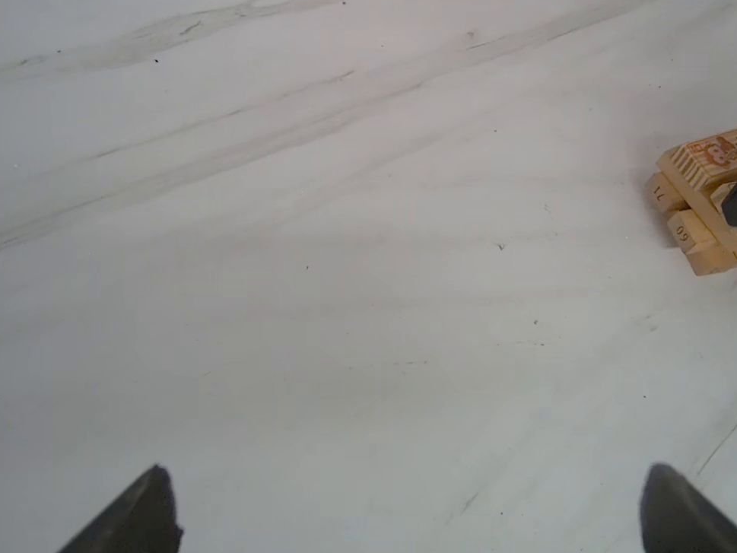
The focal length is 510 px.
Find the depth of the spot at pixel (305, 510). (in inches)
10.9 in.
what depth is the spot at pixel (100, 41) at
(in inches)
15.6 in.
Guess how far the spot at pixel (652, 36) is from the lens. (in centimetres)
45.0 cm.
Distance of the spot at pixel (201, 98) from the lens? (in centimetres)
38.0 cm.
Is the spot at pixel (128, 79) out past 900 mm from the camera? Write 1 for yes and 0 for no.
0
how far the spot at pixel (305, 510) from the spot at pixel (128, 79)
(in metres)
0.305 m.
